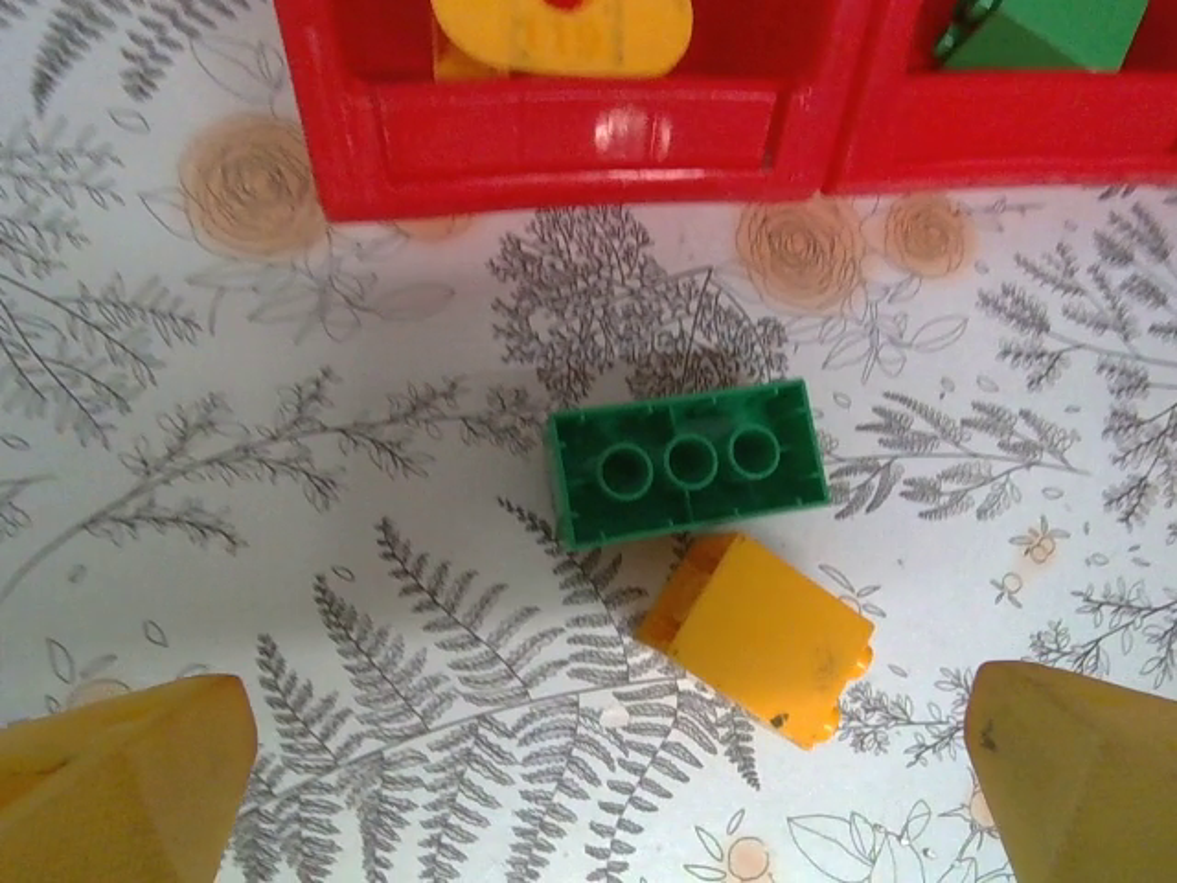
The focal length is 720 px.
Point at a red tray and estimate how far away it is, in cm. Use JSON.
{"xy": [742, 124], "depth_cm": 16.6}
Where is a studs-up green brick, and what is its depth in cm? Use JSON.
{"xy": [659, 468], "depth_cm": 17.0}
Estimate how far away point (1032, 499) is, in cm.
20.8
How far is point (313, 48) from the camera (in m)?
0.133
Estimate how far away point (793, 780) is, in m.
0.182
